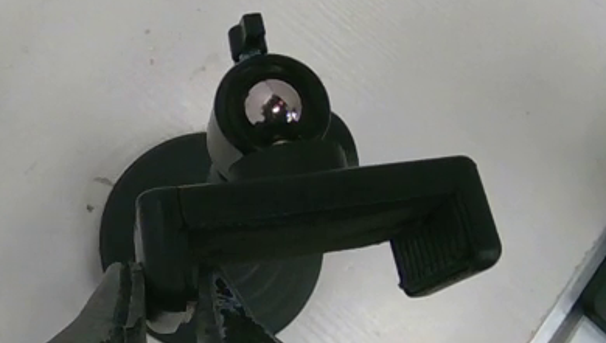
dist the clamp cradle located at 316,219 to pixel 446,267: 3cm
depth to the clamp cradle located at 316,219: 14cm
distance between pixel 361,48 and pixel 586,208: 16cm
pixel 446,267 range from camera: 15cm
farther object (pixel 112,120 | pixel 389,11): pixel 389,11
farther from lens, pixel 244,249 or pixel 586,208: pixel 586,208
